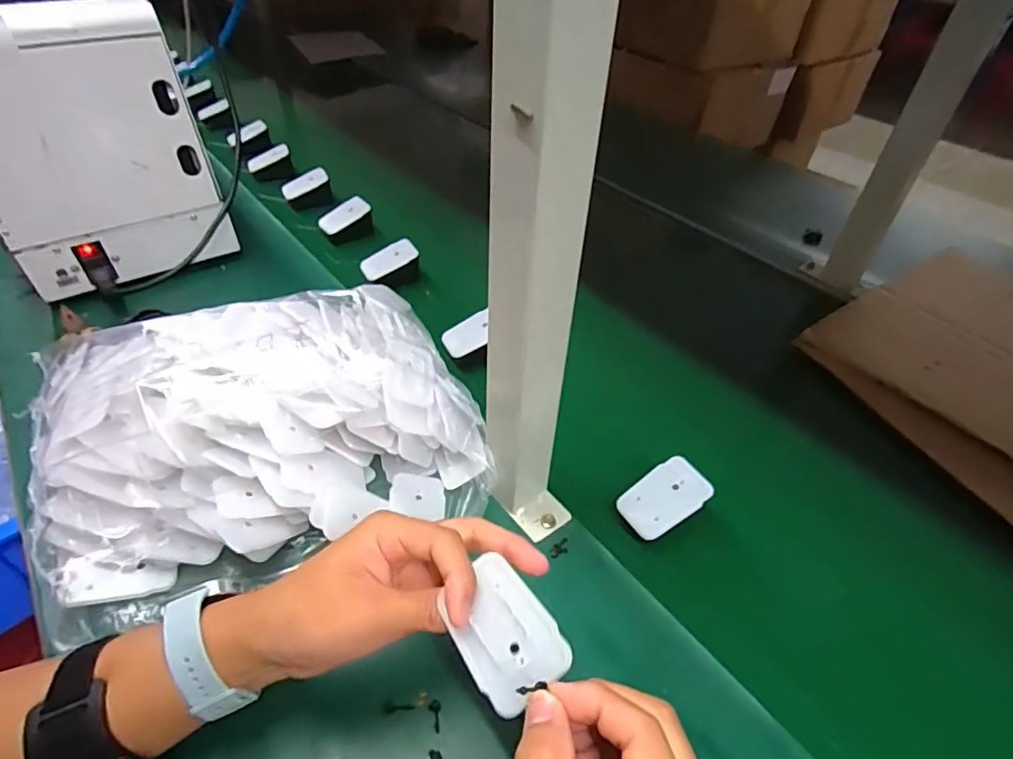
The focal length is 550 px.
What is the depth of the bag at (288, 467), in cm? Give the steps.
Edge pixels: (26, 540), (472, 395)
Physical size ≈ 38.1 cm
Size in the image = √((472 − 26)² + (540 − 395)²) = 469 px
Distance from the camera = focal length × physical size ÷ size in the image = 550 × 38.1 ÷ 469 = 44.7 cm
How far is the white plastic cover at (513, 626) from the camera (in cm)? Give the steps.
Edge pixels: (473, 561), (560, 679)
Physical size ≈ 7.3 cm
Size in the image = √((560 − 473)² + (679 − 561)²) = 147 px
Distance from the camera = focal length × physical size ÷ size in the image = 550 × 7.3 ÷ 147 = 27.3 cm
